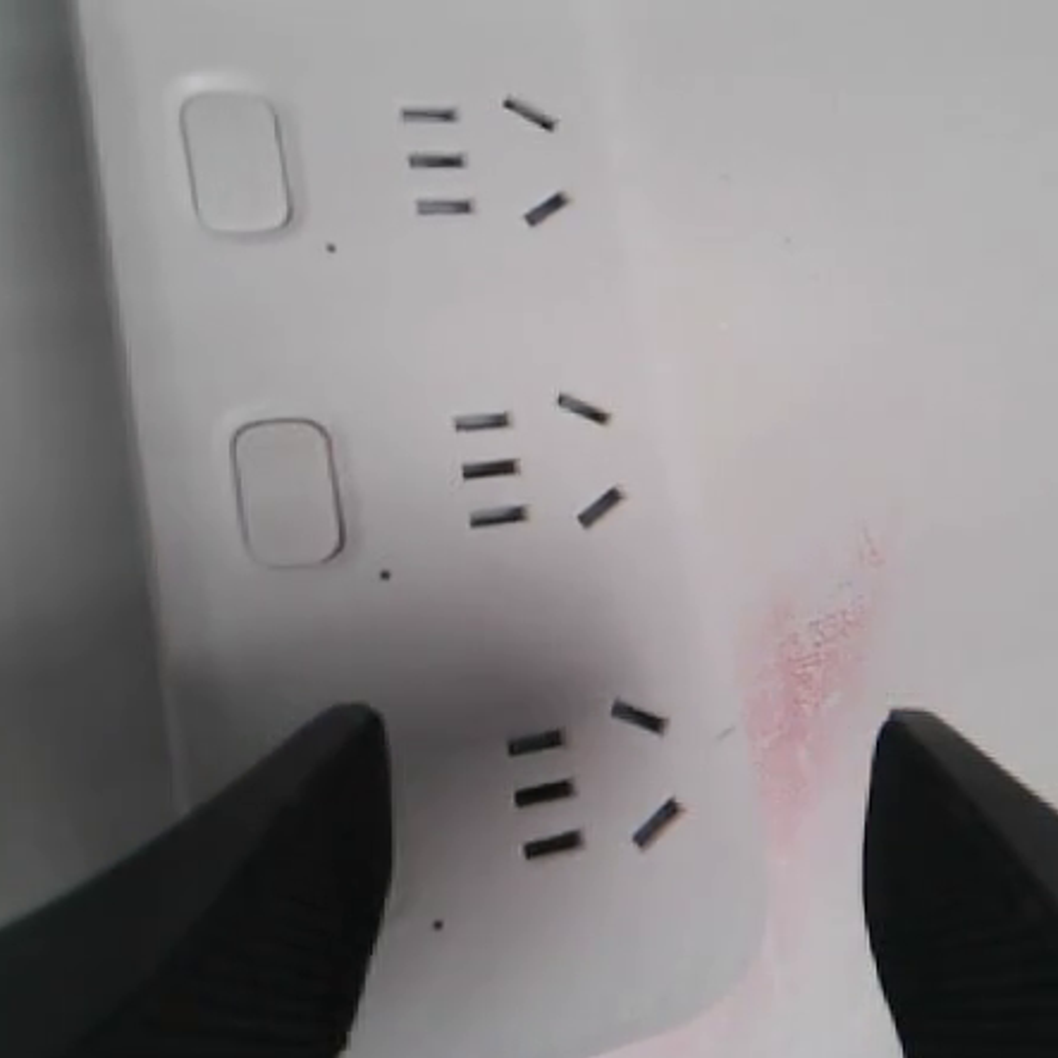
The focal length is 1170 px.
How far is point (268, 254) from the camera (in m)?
0.147
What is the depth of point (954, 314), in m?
0.221
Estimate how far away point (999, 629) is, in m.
0.214
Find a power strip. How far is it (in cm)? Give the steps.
Pixel: (450, 600)
Opposite edges: (158, 581), (667, 470)
Size in the image = √((667 - 158)² + (581 - 470)²) = 521 px
Real size ≈ 6.7 cm
Depth = focal length × real size / size in the image = 1170 × 6.7 / 521 = 15.0 cm
